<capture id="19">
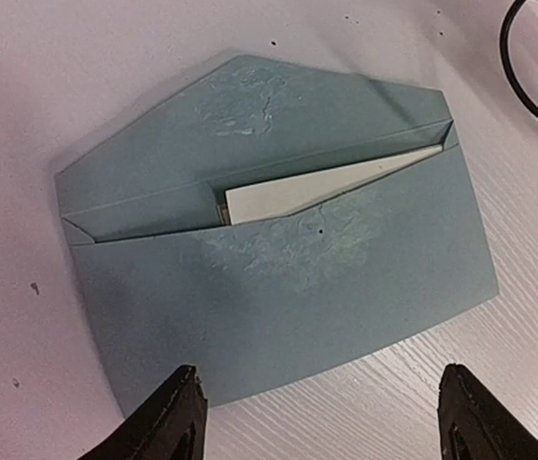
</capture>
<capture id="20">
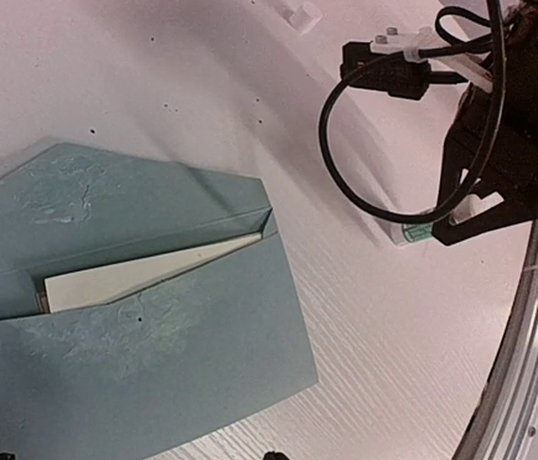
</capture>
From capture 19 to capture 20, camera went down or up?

Up

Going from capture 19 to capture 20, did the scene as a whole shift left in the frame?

Yes

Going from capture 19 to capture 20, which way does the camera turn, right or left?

Right

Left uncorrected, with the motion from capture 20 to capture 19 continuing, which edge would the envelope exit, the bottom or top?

Top

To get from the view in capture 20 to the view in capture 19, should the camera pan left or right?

Left

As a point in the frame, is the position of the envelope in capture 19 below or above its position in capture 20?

Above

